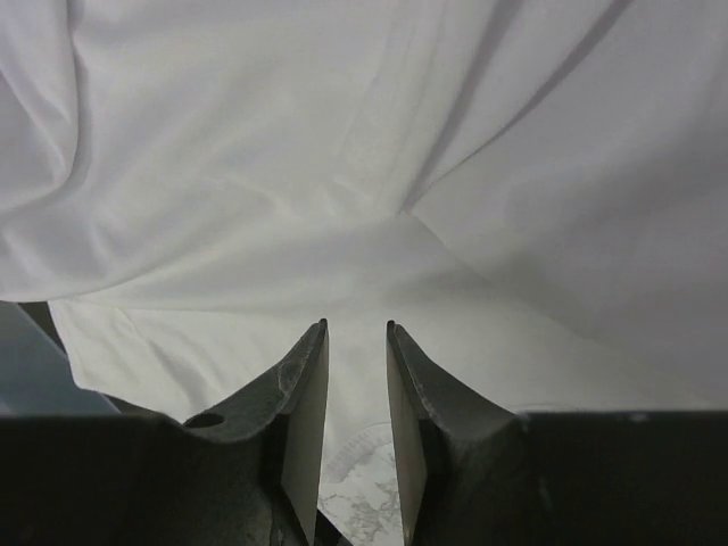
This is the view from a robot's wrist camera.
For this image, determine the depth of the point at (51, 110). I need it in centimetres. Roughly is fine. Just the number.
24
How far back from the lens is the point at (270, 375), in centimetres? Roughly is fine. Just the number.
10
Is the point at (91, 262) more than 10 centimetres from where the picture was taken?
Yes
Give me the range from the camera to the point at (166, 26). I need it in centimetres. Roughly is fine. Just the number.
17
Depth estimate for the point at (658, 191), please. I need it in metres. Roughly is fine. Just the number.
0.12
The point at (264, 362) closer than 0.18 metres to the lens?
No
